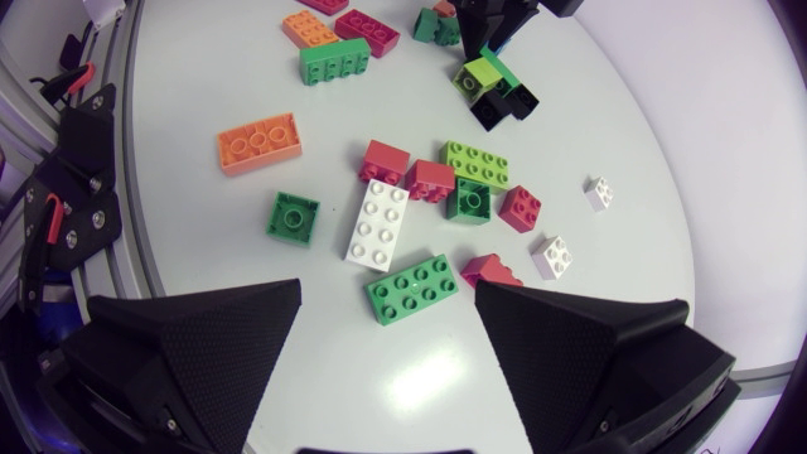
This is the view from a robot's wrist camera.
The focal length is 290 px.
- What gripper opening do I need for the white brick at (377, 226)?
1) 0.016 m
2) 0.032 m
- 2)
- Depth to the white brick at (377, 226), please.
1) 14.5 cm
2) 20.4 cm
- 2)
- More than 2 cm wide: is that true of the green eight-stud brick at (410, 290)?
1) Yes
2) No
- 1)
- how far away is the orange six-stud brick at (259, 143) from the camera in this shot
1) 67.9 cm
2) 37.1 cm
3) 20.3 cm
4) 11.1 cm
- 3)
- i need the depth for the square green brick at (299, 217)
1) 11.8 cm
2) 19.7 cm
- 2)
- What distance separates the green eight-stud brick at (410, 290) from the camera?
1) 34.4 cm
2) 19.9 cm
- 2)
